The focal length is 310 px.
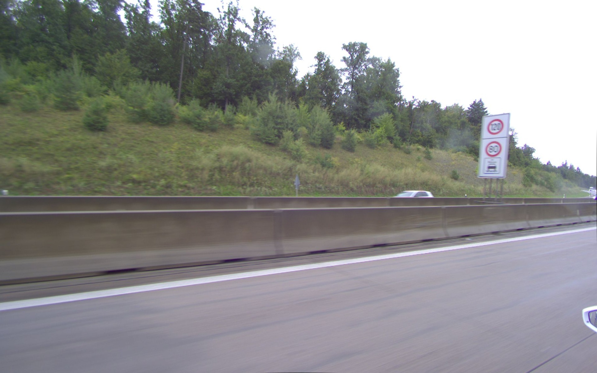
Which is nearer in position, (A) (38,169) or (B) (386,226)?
(B) (386,226)

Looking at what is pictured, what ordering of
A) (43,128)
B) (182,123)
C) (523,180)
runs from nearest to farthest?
(523,180) → (43,128) → (182,123)

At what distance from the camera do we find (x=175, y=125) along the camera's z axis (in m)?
36.7

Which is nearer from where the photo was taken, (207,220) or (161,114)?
(207,220)

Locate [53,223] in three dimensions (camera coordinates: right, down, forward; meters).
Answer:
(-3.98, 0.54, 4.94)

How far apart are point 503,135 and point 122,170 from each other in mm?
28009

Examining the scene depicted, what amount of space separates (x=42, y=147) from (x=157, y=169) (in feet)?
29.4

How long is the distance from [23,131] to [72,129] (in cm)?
354

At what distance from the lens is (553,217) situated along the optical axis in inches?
513

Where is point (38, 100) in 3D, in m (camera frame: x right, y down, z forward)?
(-27.70, -8.98, 32.29)

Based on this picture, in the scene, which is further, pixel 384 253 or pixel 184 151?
pixel 184 151

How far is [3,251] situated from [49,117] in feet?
109

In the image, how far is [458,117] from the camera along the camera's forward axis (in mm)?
15127

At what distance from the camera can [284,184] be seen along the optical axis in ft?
111

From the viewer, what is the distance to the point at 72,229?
505cm

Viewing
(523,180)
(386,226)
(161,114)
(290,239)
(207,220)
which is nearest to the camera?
(207,220)

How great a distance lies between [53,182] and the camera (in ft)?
76.2

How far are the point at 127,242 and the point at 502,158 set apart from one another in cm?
1526

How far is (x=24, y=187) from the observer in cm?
2208

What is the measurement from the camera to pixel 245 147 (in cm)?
3759

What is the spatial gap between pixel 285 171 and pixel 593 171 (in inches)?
1061

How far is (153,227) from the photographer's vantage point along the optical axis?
563 centimetres

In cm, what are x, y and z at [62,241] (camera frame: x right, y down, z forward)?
(-388, 82, 499)
